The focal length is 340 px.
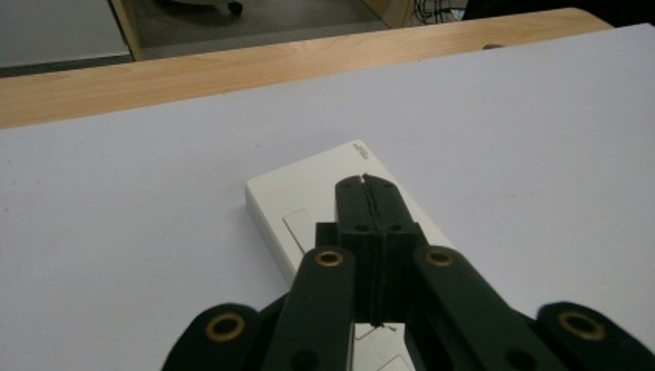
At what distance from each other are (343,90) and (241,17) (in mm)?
1462

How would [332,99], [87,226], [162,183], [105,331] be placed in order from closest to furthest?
[105,331], [87,226], [162,183], [332,99]

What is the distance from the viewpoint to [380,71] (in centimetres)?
32.5

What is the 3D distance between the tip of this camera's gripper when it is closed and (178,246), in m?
0.129

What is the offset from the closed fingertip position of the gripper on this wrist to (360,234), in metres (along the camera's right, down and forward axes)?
(-0.002, 0.004, -0.035)

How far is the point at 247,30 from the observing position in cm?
147.2

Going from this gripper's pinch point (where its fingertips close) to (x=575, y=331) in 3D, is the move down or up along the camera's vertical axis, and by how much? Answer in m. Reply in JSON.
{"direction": "down", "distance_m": 0.017}

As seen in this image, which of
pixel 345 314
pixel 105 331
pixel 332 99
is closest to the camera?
pixel 345 314

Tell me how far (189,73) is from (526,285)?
32.9cm

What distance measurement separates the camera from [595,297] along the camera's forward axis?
0.674ft

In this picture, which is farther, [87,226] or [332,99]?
[332,99]

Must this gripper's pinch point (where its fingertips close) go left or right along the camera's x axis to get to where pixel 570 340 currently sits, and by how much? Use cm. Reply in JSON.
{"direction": "right", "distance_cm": 2.9}

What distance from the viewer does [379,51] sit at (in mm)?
385

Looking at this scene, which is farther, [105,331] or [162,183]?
[162,183]

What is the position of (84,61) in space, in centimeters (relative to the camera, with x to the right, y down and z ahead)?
(-81.4, -41.6, 111.0)

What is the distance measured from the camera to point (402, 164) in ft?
0.837

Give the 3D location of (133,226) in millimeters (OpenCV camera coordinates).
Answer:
(-116, 24, 199)

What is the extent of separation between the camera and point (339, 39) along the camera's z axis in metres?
0.389

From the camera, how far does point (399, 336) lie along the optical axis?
15.4 centimetres

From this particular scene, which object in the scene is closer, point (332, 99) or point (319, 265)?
point (319, 265)

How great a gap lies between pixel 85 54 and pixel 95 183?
3.898 feet

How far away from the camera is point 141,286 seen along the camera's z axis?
0.586ft

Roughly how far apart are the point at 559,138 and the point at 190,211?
310 mm

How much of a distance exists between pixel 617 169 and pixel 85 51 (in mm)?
1392

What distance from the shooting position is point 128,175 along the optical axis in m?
0.220

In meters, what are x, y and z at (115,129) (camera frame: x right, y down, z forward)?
(-0.155, -0.041, 0.242)

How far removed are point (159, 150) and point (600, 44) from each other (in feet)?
1.706
